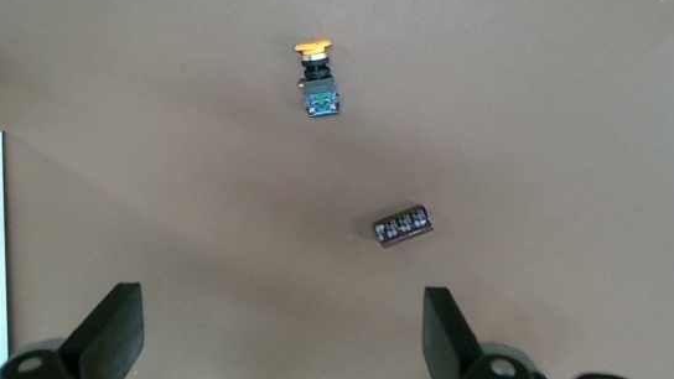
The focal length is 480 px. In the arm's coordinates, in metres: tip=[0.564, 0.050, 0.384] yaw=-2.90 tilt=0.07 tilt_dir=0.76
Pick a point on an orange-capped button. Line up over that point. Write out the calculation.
Orange-capped button: pixel (316, 78)
Spot straight below the gripper: (327, 125)
Offset right in the picture: about -0.010 m
Offset up in the picture: about 0.055 m
Picture right, in the arm's axes = (cos(yaw), sin(yaw)) = (cos(-2.90), sin(-2.90)) = (-0.971, -0.239)
Picture up, in the arm's axes = (-sin(yaw), cos(yaw)) = (0.239, -0.971)
Move = offset right * picture right + offset up * picture up = -0.010 * (-0.971, -0.239) + 0.055 * (0.239, -0.971) = (0.023, -0.051) m
New position = tip + move = (0.564, 0.050) + (0.023, -0.051) = (0.587, -0.001) m
Distance to move = sqrt(0.023^2 + (-0.051)^2) = 0.056 m
Lined up to begin with (within 0.02 m)? 0.056 >= 0.02, so no
